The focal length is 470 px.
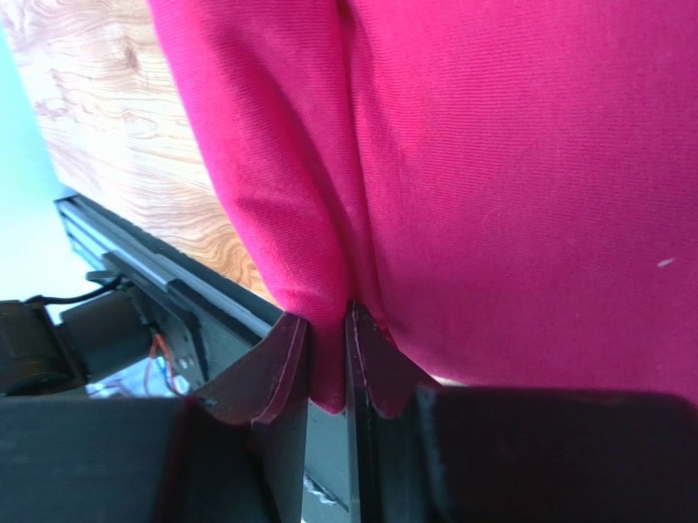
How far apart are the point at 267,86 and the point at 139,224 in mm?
255

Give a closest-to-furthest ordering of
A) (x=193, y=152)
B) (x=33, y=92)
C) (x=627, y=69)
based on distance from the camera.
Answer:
(x=627, y=69) < (x=193, y=152) < (x=33, y=92)

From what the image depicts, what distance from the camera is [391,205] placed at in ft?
0.430

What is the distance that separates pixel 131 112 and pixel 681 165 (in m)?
0.278

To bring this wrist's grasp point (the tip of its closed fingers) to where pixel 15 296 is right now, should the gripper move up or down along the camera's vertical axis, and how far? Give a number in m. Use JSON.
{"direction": "down", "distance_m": 0.031}

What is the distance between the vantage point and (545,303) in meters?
0.107

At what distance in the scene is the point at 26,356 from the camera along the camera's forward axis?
0.989ft

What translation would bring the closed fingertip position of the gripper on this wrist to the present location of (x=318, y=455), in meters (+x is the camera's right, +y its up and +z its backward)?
(-0.008, -0.081, -0.085)

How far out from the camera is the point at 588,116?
0.285 ft

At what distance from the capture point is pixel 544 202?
9.8cm

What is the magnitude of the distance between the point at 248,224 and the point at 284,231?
0.037 feet

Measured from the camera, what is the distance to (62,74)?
1.160 feet

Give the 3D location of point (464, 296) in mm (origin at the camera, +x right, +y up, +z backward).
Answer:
(30, -9, -123)

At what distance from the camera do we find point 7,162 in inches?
21.86

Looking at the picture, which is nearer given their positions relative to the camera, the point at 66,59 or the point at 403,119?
the point at 403,119

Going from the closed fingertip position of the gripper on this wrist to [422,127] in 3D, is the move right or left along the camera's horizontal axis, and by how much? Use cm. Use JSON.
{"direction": "right", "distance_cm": 2.6}

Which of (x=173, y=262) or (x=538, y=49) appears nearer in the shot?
(x=538, y=49)

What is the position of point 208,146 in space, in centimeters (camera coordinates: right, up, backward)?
(-4.1, 3.4, -13.5)

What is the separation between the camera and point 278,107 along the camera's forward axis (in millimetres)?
128

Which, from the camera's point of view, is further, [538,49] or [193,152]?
[193,152]

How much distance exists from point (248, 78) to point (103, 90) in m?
0.224

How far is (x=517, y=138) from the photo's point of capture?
0.098 m

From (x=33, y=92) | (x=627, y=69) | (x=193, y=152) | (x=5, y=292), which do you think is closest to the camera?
(x=627, y=69)

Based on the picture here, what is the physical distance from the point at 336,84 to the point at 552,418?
0.111 metres

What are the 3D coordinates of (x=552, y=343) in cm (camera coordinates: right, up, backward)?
(4.7, -1.9, -11.0)

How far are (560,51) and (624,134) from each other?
19 millimetres

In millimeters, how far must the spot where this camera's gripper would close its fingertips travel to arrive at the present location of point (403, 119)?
64
